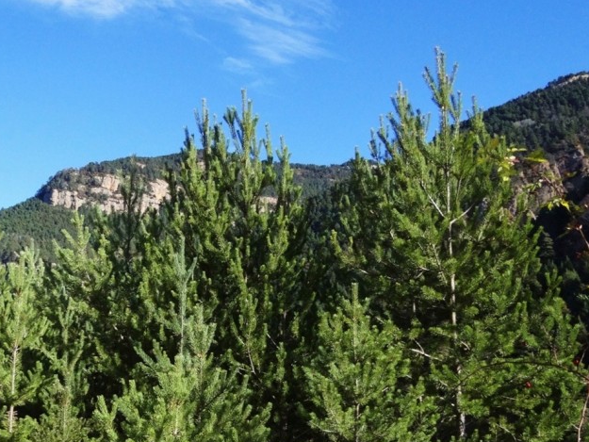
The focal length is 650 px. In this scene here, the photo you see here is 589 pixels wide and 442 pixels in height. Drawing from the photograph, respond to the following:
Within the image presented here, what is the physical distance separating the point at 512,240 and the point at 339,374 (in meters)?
3.94

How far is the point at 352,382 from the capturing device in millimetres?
8128

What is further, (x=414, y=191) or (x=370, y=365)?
(x=414, y=191)

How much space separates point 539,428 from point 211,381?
470 centimetres

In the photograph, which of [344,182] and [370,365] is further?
[344,182]

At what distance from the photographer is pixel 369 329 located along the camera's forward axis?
965cm

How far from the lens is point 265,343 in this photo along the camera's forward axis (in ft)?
32.9

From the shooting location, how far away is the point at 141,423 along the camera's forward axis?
6.52m

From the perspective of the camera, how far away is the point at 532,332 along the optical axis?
9.10 meters

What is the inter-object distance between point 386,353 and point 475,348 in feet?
4.04

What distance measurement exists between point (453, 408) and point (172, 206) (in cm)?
595

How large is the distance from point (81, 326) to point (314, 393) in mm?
5859

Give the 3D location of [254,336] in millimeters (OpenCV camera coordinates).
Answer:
(-631, 1831, 10123)

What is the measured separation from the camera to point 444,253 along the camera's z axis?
10.5m

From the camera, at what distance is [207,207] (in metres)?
11.2

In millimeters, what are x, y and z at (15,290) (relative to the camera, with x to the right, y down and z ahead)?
(-5339, 1335, 11897)

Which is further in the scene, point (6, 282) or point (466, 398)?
point (6, 282)

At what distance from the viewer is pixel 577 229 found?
3197mm

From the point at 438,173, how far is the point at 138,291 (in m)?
5.43

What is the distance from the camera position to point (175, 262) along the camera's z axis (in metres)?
9.47

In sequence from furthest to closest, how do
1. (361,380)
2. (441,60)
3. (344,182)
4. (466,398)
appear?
(344,182), (441,60), (466,398), (361,380)

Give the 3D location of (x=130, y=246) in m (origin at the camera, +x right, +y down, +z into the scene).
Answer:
(-3.30, 0.51, 12.72)

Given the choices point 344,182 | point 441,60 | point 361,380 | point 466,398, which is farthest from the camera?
point 344,182
